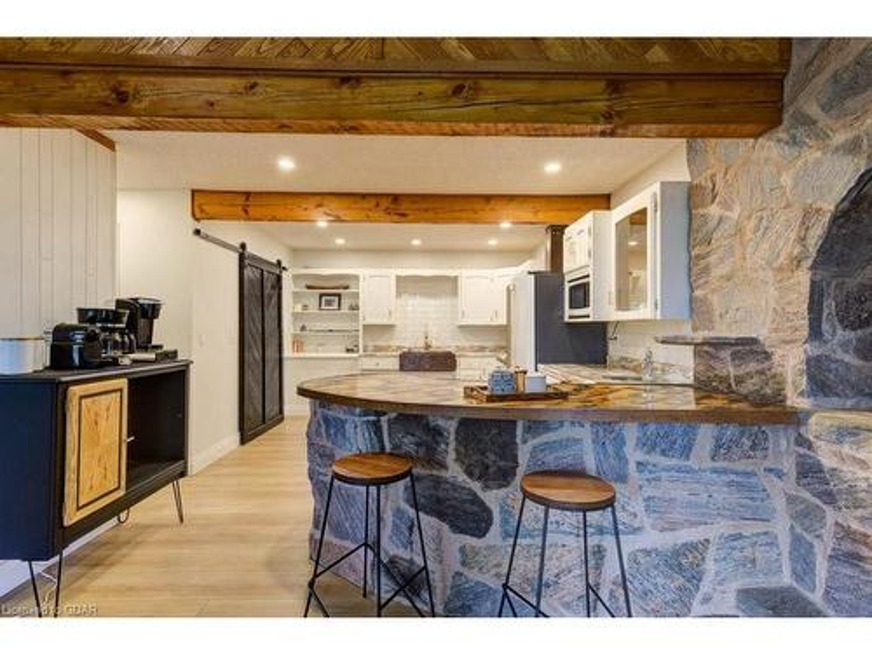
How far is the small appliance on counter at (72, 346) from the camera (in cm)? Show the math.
Edge pixels: (49, 346), (102, 346)
Physical size ≈ 27.2 cm
Apparent size = 102 - 49 = 53 px
Focal length ≈ 490 px
Depth = focal length × physical size / apparent size = 490 × 27.2 / 53 = 251.5 cm
